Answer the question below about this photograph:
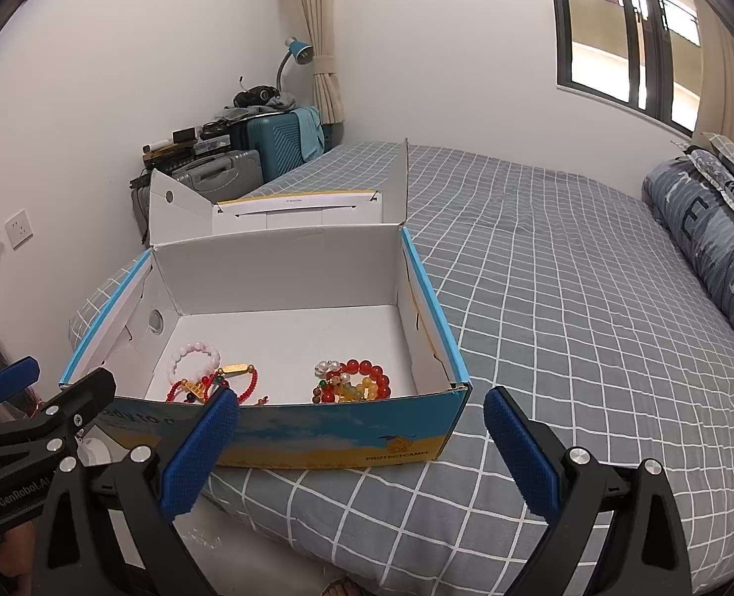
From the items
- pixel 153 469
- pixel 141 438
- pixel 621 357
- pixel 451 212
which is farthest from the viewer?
pixel 451 212

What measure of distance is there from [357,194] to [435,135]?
2.779 feet

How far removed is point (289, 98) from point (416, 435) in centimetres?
131.2

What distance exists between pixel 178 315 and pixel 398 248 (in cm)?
33.2

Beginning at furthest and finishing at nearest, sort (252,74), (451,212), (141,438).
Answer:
(252,74)
(451,212)
(141,438)

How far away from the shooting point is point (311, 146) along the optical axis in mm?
1191

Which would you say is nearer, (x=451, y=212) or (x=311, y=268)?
(x=311, y=268)

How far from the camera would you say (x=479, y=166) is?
103.9 cm

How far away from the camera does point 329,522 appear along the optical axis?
0.658ft

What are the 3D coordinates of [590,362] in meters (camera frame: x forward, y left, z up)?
(0.315, -0.293, -0.082)

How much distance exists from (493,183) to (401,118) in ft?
1.797

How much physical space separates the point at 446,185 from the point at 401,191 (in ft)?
2.075

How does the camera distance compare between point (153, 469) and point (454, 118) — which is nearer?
point (153, 469)

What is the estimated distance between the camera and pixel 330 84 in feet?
3.619

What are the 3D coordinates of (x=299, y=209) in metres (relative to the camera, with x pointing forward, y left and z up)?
(0.564, 0.131, 0.171)

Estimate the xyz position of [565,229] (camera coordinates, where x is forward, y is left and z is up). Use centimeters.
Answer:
(70.8, -55.6, 19.6)

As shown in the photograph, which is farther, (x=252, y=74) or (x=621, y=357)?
(x=252, y=74)

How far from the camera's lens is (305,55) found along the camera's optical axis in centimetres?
101.6

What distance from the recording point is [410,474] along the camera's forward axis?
0.230 meters

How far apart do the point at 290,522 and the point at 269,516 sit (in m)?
0.022

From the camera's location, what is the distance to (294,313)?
0.407 meters

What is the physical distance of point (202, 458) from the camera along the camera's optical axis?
0.073 m

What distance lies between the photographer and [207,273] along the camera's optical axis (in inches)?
14.29
